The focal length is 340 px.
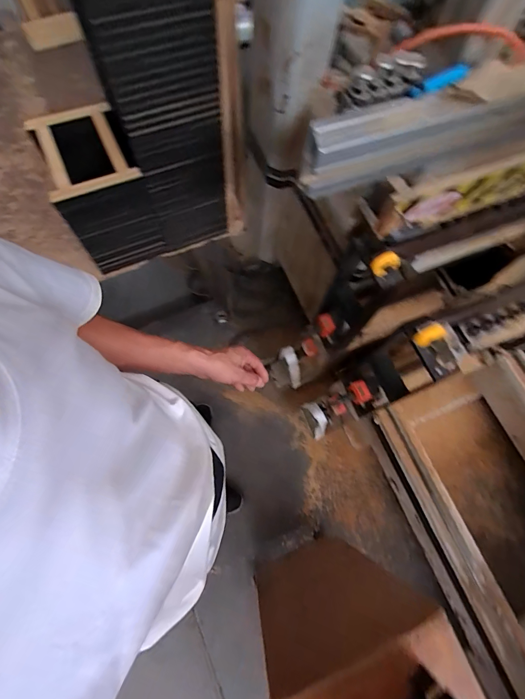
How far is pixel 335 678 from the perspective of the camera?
1.745 feet

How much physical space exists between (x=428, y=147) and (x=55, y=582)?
56.2 centimetres

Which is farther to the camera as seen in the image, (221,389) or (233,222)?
(221,389)

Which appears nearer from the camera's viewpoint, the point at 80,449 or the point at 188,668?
the point at 80,449

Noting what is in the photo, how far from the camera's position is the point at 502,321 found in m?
0.699

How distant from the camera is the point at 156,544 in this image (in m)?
0.283

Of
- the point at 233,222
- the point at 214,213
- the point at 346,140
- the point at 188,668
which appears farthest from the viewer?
the point at 188,668

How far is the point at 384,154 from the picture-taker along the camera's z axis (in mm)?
419

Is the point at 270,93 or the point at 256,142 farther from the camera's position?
the point at 256,142

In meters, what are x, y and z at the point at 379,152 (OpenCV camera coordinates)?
(0.142, -0.240, 0.413)

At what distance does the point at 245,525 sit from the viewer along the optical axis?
139.7cm

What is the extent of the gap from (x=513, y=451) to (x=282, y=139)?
65.11 inches

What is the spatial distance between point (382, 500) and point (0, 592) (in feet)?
5.108

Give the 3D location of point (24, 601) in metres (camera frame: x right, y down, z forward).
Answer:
(-0.121, 0.128, 0.172)

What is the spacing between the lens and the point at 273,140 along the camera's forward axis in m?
1.217

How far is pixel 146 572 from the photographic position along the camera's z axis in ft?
0.877

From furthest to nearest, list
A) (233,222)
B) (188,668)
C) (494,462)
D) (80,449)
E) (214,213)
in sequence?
(494,462)
(188,668)
(233,222)
(214,213)
(80,449)

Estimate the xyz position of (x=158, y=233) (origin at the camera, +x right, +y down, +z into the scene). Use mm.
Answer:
(-273, -305, 887)

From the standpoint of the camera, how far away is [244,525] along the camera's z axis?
1397 millimetres

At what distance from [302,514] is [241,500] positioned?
261mm

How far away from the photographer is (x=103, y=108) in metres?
0.793

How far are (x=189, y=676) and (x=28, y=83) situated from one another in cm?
230.2

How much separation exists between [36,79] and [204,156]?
3.683 feet
